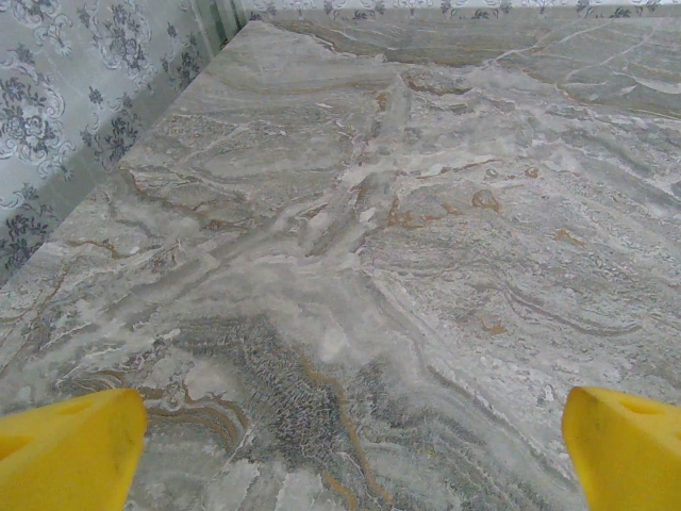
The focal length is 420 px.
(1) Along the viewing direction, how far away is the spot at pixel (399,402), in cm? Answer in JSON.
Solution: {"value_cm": 15}
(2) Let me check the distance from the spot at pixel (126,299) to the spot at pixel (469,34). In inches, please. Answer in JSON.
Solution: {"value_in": 13}
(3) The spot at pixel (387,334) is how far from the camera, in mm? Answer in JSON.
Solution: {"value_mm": 173}
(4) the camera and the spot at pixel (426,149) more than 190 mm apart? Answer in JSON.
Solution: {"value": true}
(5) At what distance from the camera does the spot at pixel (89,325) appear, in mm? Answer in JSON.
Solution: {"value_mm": 193}
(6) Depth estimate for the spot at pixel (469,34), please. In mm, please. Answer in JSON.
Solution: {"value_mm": 337}
